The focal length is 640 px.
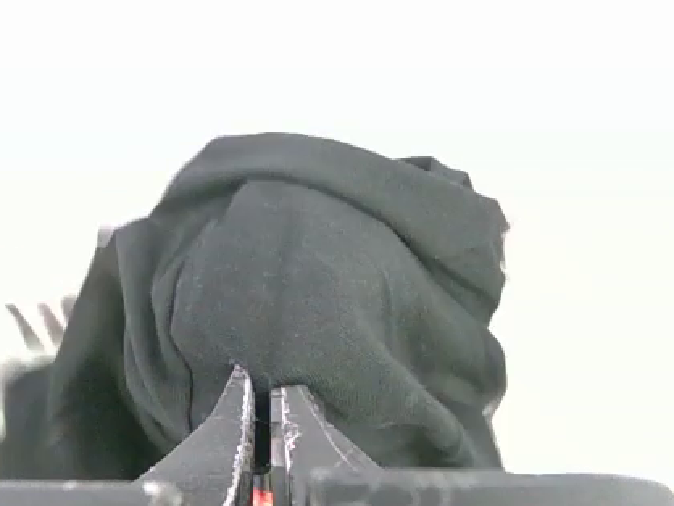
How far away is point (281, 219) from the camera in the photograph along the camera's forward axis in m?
0.16

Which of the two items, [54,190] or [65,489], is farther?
[54,190]

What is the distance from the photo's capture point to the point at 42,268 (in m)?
0.39

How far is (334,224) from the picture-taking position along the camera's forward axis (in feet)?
0.55

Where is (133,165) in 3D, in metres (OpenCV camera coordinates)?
(-0.113, -0.049, 0.348)

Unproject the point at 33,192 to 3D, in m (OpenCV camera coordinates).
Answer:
(-0.178, -0.036, 0.360)

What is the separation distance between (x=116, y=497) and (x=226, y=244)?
0.427 ft

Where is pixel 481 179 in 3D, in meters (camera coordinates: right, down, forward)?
(0.079, -0.040, 0.361)

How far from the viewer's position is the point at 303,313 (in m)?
0.15

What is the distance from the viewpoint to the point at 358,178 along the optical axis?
178 mm

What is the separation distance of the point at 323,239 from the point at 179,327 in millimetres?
42

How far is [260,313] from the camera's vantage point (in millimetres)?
147

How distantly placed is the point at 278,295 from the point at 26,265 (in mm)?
297

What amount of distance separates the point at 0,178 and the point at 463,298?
11.04 inches

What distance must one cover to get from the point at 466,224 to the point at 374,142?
163 mm

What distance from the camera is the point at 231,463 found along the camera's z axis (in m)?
0.09

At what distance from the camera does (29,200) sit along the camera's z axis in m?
0.37

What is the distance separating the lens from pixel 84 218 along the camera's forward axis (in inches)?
15.17

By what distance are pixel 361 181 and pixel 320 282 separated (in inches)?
1.51
